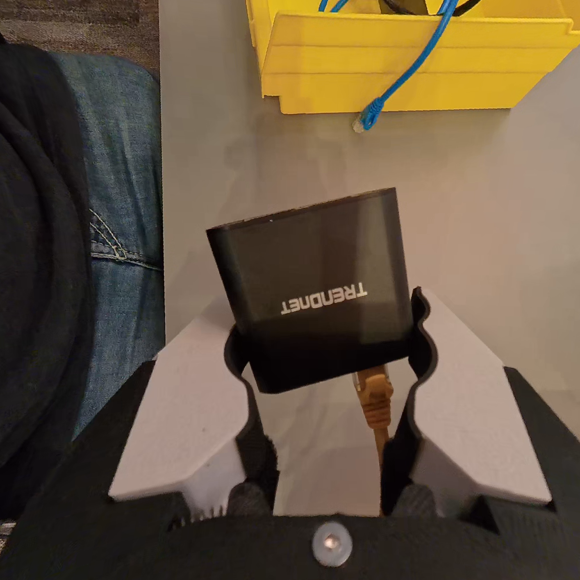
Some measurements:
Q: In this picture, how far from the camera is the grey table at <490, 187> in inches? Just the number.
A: 13.2
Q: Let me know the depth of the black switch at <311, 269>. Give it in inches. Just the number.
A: 3.6
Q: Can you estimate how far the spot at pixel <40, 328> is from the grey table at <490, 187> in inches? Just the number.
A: 16.5
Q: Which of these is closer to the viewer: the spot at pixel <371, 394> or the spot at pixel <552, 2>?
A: spot at pixel <371, 394>
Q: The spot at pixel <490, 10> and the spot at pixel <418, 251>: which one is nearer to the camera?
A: spot at pixel <418, 251>
